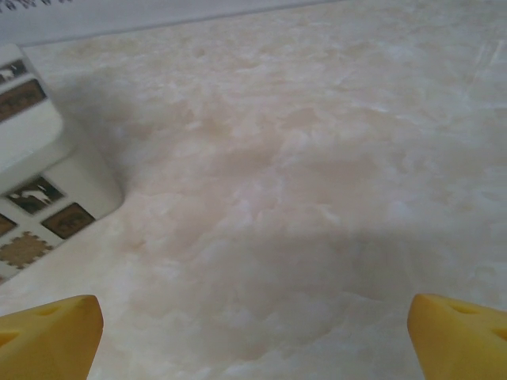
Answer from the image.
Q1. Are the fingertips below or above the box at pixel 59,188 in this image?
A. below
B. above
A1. A

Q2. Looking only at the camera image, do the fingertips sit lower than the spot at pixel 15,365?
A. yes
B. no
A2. B

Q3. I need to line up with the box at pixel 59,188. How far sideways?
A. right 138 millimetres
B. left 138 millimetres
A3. B

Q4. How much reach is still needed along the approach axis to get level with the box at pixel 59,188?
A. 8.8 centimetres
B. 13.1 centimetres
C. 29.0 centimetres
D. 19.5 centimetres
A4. B

